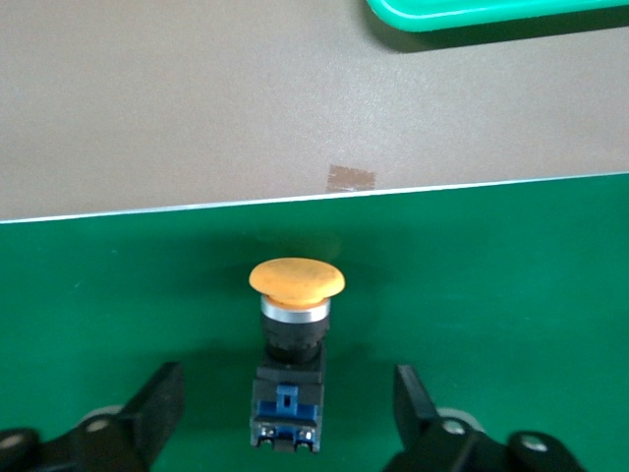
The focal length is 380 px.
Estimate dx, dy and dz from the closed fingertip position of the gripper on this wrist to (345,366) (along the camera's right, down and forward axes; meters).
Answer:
(0.024, 0.002, 0.019)

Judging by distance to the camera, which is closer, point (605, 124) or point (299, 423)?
point (299, 423)

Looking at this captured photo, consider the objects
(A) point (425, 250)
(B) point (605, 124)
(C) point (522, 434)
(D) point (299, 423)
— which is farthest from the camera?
(B) point (605, 124)

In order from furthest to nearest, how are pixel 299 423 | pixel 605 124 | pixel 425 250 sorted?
pixel 605 124
pixel 425 250
pixel 299 423

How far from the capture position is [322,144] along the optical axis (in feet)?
0.777

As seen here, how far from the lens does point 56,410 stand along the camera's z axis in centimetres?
19.1

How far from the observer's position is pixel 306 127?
236 mm

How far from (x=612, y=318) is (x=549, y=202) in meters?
0.063

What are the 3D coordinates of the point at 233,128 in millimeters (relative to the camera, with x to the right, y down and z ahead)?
(-52, -68, 238)

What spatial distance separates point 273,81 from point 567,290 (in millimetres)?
195

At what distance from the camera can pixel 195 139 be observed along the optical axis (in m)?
0.239

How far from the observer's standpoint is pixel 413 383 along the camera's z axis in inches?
5.16

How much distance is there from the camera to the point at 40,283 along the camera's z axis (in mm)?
181

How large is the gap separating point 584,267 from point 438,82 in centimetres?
13.1

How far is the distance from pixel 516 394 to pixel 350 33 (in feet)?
0.710

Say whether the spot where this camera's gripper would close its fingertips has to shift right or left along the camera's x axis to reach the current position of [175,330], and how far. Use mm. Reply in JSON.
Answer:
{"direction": "left", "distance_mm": 57}

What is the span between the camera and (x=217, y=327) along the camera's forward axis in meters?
0.181

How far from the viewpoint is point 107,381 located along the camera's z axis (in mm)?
188

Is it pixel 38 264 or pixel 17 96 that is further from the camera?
pixel 17 96

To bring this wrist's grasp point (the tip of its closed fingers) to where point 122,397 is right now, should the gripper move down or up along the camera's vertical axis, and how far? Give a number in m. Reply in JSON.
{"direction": "down", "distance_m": 0.020}

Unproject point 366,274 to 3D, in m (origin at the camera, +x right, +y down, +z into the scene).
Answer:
(0.023, 0.017, 0.175)

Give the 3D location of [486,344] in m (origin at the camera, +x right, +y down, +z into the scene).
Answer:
(0.080, 0.051, 0.178)

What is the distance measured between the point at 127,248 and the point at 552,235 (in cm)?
19.5

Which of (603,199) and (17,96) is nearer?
(603,199)

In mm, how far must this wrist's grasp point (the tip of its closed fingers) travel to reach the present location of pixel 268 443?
53

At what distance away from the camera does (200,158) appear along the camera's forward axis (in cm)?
24.1

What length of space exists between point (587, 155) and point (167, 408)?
0.265 meters
